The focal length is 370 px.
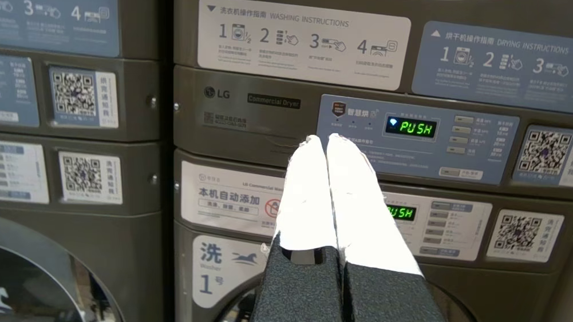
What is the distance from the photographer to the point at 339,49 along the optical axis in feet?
1.646

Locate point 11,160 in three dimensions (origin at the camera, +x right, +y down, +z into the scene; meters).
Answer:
(-0.444, -0.001, 0.613)

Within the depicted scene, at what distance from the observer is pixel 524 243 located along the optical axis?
1.942 feet

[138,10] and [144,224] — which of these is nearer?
[138,10]

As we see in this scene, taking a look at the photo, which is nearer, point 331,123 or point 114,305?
point 331,123

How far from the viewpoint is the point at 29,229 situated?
0.663m

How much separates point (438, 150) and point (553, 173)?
0.612ft

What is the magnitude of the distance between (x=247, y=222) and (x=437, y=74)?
1.180 feet

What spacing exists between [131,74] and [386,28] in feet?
1.238

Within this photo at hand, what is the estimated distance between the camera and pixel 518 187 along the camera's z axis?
21.84 inches

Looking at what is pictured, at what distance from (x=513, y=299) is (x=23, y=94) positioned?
86.8 centimetres

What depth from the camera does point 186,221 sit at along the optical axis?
0.634 meters

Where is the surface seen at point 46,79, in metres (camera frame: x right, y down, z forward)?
(-0.361, -0.123, 0.570)

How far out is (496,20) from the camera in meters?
0.474

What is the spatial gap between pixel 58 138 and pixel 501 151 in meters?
0.676

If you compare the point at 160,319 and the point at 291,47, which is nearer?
the point at 291,47

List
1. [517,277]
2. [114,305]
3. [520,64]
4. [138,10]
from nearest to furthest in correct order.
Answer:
[520,64] < [138,10] < [517,277] < [114,305]

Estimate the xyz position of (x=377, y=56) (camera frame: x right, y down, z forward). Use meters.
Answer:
(0.122, -0.139, 0.498)

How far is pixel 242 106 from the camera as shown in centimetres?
54.8

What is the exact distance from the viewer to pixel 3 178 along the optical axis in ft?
2.048

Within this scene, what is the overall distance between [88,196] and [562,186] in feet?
2.498

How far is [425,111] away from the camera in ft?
1.692

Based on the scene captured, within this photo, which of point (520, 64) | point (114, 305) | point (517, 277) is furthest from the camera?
point (114, 305)
